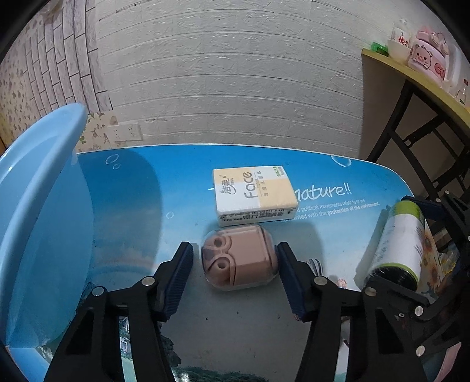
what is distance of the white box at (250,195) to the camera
About 13.5 centimetres.
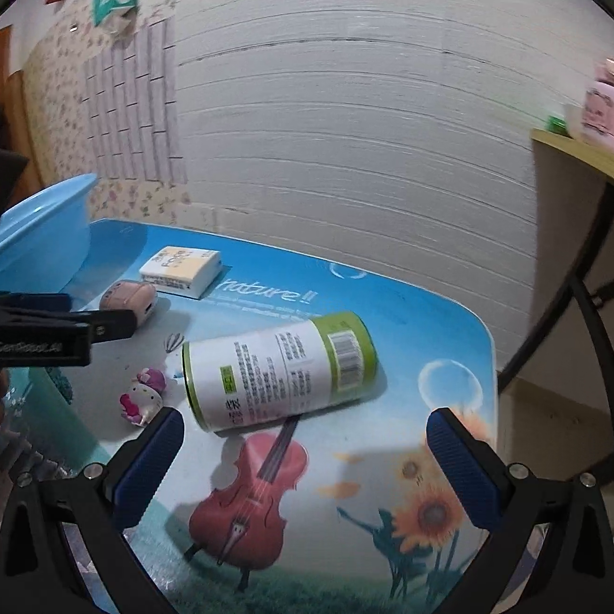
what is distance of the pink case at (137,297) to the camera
About 19.0 centimetres.
